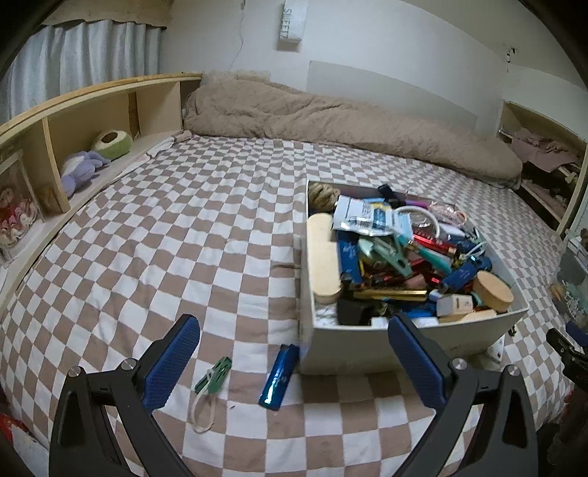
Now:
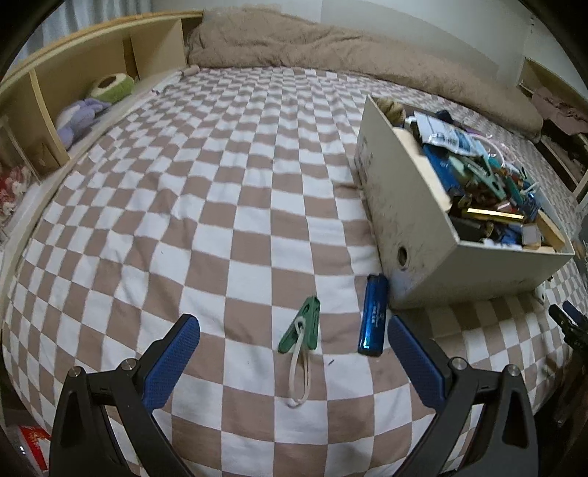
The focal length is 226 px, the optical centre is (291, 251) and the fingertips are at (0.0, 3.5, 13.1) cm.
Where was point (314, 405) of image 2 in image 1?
[215, 435]
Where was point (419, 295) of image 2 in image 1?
[312, 366]
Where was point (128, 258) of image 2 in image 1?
[104, 307]
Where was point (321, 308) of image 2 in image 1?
[232, 366]
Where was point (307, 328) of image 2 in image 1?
[212, 378]
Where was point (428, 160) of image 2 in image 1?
[336, 245]
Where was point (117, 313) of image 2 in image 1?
[92, 344]
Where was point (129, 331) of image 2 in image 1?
[99, 358]
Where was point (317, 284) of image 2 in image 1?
[235, 348]
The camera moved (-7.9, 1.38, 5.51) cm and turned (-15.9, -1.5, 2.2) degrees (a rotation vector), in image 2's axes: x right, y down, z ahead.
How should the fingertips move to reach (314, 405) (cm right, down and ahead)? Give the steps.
In image 1: (215, 435)
Lens distortion: too large to triangulate
Depth by eye ≈ 13.9 cm
Right of the camera ≈ 1.7 cm
Down from the camera ≈ 11.5 cm
Offset = (right, down, depth) − fingertips = (1.7, 11.5, 13.9) − (0.0, 3.5, 13.1) = (1.7, 8.0, 0.8) cm
Is that point where the fingertips would close? no
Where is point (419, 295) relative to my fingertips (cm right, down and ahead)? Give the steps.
In image 1: (312, 366)
Lens distortion: too large to triangulate
Depth by eye ≈ 17.2 cm
Right of the camera ≈ 11.1 cm
Down from the camera ≈ 3.8 cm
Offset = (right, down, depth) − fingertips = (11.1, 3.8, 17.2) − (0.0, 3.5, 13.1) = (11.1, 0.3, 4.1) cm
Is that point where the fingertips would close? no
